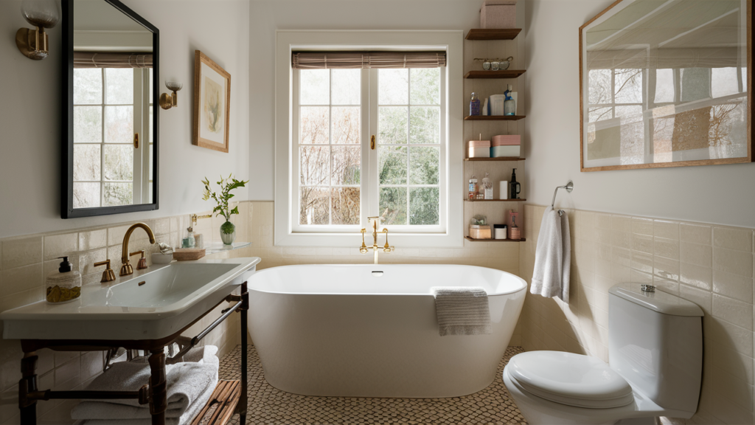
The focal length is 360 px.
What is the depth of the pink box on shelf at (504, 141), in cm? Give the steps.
Endpoints: (491, 140), (520, 139)
Actual size: about 22.4 cm
Size in pixels = sqrt((520 - 491)^2 + (140 - 139)^2) = 29 px
Depth = focal length * actual size / size in pixels = 360 * 22.4 / 29 = 278.1 cm
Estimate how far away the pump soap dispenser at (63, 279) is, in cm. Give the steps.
Endpoints: (63, 256), (63, 302)
Actual size: about 14.5 cm
Size in pixels = 302 - 256 = 46 px
Depth = focal length * actual size / size in pixels = 360 * 14.5 / 46 = 113.5 cm
